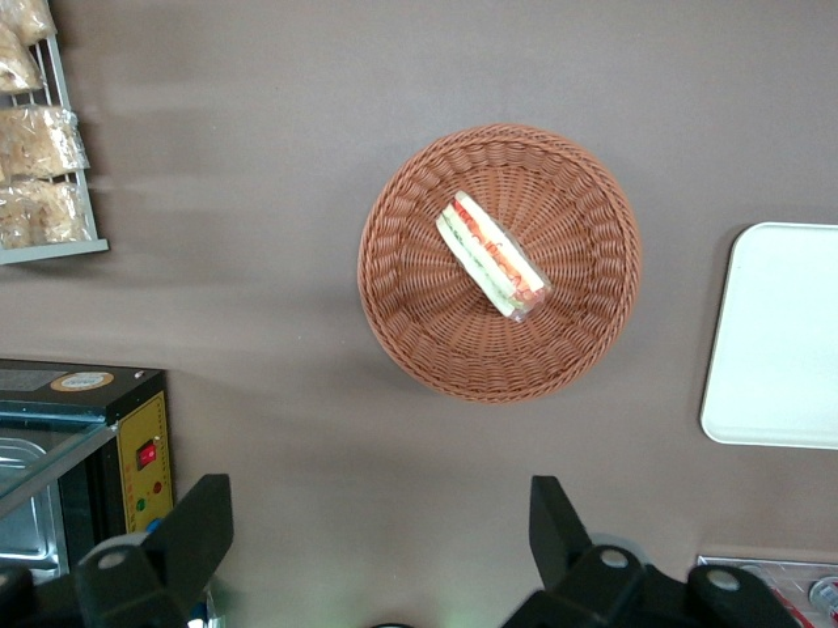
Q: At which pixel can you see the round reddish-brown wicker basket, and how far away, in millimetres?
A: (393, 301), 578 mm
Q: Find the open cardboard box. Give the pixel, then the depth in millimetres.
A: I don't see any open cardboard box in this image.
Q: How broad is the sandwich?
A: About 50 mm
Q: Find the cream-white tray and give the pixel.
A: (786, 340)
